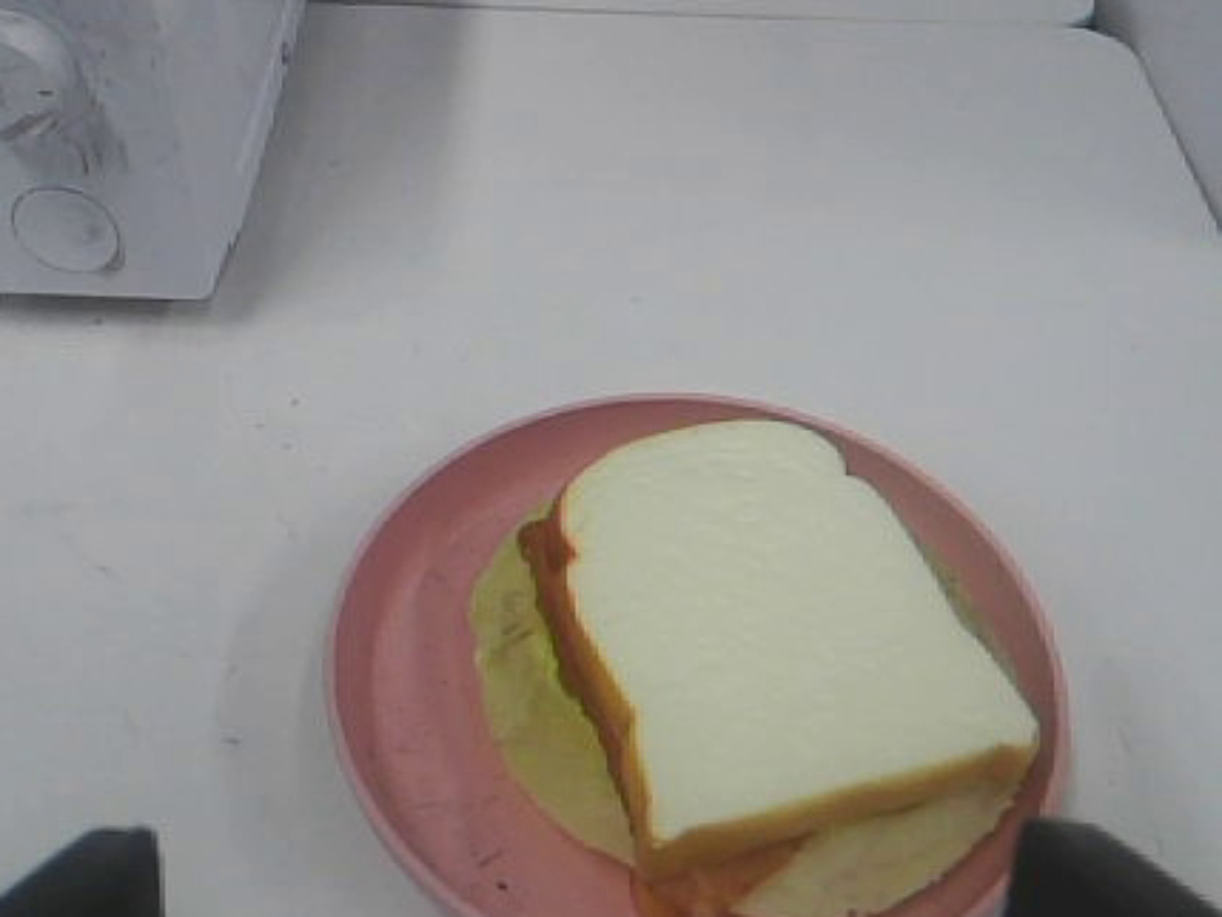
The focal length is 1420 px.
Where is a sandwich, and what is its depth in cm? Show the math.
Pixel: (744, 696)
Edge pixels: (585, 472), (885, 904)
Apparent span = √((885 - 585)² + (904 - 472)²) = 526 px
Actual span ≈ 14.6 cm
Distance = focal length × actual span / apparent span = 1420 × 14.6 / 526 = 39.4 cm
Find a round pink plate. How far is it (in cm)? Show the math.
Pixel: (442, 798)
Edge pixels: (329, 697), (1063, 697)
Apparent span = 1063 - 329 = 734 px
Actual span ≈ 20.4 cm
Distance = focal length × actual span / apparent span = 1420 × 20.4 / 734 = 39.5 cm
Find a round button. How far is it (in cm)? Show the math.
Pixel: (66, 229)
Edge pixels: (15, 230), (118, 230)
Apparent span = 118 - 15 = 103 px
Actual span ≈ 3.5 cm
Distance = focal length × actual span / apparent span = 1420 × 3.5 / 103 = 48.3 cm
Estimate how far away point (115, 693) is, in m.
0.425
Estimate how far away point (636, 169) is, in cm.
60.7
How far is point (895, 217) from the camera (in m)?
0.591
